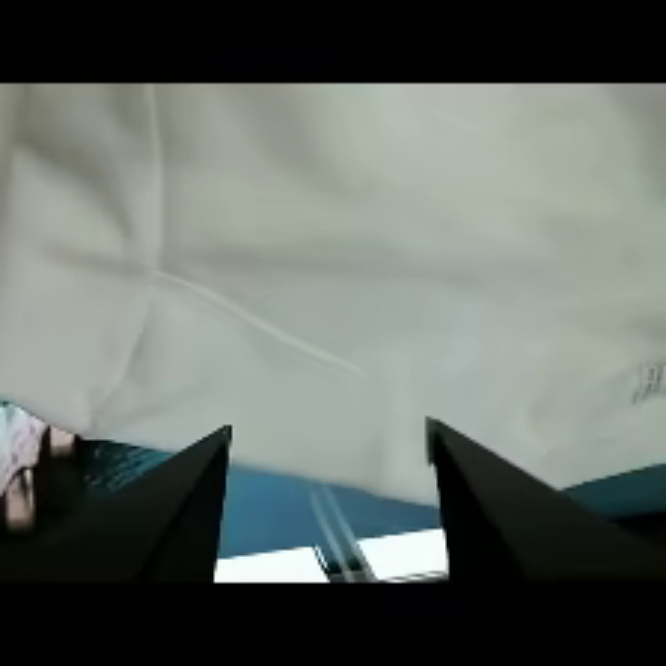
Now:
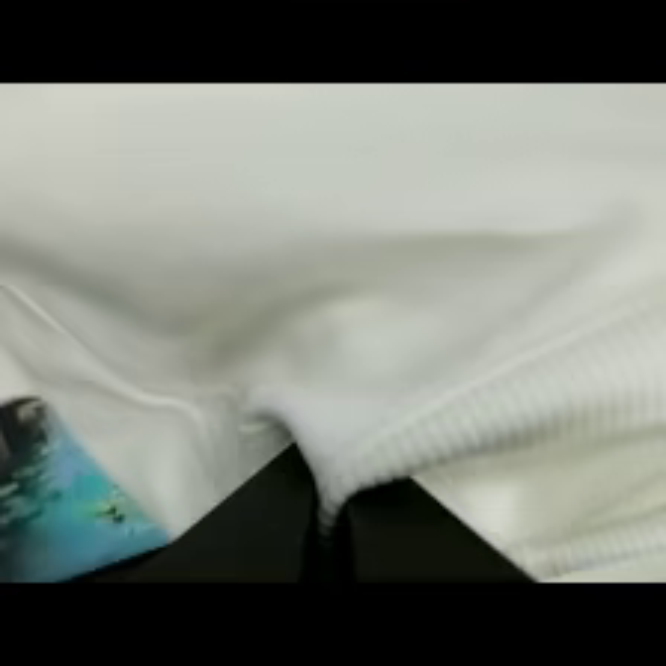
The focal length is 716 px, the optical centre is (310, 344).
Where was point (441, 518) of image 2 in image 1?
on the gripper
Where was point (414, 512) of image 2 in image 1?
on the gripper
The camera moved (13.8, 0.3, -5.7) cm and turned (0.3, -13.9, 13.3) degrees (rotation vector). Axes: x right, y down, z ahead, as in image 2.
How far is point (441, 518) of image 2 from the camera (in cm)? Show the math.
In image 1: it moves with the camera, so can't triangulate
Estimated depth ≈ 13.0 cm
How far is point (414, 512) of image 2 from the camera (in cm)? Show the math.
In image 1: it moves with the camera, so can't triangulate
Estimated depth ≈ 13.2 cm
